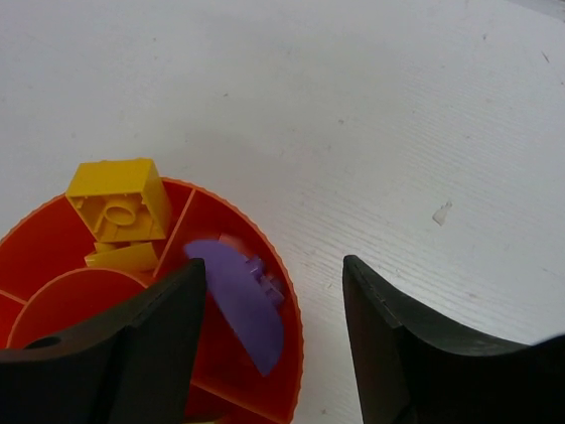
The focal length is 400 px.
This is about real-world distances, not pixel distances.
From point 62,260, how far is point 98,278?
6.0 cm

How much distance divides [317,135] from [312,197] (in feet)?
0.149

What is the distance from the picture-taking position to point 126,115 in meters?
0.293

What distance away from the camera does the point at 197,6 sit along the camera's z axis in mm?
312

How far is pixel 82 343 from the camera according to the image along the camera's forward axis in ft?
0.241

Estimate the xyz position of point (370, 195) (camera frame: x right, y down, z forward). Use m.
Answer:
(0.059, -0.011, 0.266)

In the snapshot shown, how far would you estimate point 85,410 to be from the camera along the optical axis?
0.062 metres

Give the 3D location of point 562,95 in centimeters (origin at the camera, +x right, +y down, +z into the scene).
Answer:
(19.7, -8.2, 27.4)

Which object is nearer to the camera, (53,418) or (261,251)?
(53,418)

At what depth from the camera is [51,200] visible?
17.8 cm

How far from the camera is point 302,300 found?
253 mm

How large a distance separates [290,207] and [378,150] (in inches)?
2.85

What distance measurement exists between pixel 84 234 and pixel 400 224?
0.186m

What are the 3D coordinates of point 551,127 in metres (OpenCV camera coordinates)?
(0.185, -0.058, 0.269)

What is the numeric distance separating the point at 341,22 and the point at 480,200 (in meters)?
0.166

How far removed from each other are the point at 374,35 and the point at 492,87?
0.306 ft

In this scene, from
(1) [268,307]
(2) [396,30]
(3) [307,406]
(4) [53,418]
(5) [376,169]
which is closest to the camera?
(4) [53,418]

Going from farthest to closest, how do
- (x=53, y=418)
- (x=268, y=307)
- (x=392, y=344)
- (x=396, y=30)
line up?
(x=396, y=30) > (x=268, y=307) > (x=392, y=344) > (x=53, y=418)

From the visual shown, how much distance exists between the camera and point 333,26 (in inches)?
11.79

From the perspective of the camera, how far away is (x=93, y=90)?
30.0 cm

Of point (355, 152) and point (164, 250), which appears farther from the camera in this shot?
point (355, 152)

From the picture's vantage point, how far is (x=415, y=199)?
26.4 cm
